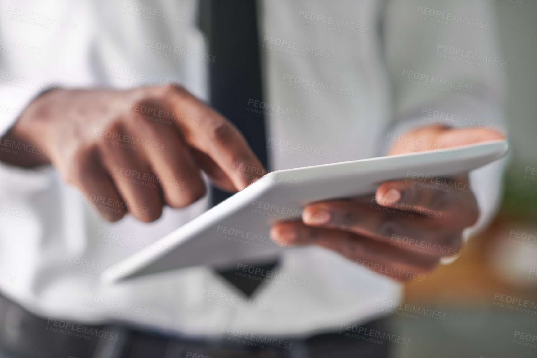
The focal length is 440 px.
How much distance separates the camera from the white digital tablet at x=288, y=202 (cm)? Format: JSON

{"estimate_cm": 24.5}

